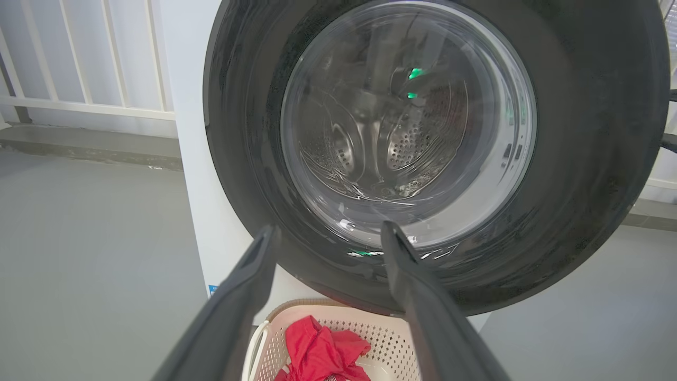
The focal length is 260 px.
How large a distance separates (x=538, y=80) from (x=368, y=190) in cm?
26.1

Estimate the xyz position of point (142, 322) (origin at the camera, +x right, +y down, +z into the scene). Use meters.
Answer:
(-0.412, 0.298, 0.549)

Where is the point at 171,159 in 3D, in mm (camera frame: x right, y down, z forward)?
(-723, -109, 1154)

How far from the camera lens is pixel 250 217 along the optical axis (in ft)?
1.233

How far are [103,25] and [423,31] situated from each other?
1341 mm

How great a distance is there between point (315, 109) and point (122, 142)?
131.9 cm

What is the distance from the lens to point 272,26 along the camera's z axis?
27.3cm

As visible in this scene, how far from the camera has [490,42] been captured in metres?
0.304

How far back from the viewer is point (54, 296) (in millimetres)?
571

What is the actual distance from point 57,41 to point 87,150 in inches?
18.44

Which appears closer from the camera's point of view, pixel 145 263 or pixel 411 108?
pixel 411 108

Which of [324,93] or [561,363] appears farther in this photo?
[561,363]

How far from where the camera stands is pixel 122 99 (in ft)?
3.783

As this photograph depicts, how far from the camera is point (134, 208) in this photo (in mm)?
898

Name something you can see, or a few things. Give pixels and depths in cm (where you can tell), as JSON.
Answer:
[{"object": "door", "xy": [582, 159]}, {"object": "clothes", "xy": [323, 350], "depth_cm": 42.6}, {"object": "white railing", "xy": [79, 69], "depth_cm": 108.7}]

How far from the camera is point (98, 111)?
1185mm

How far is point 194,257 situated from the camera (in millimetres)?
720

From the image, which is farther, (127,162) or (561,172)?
(127,162)
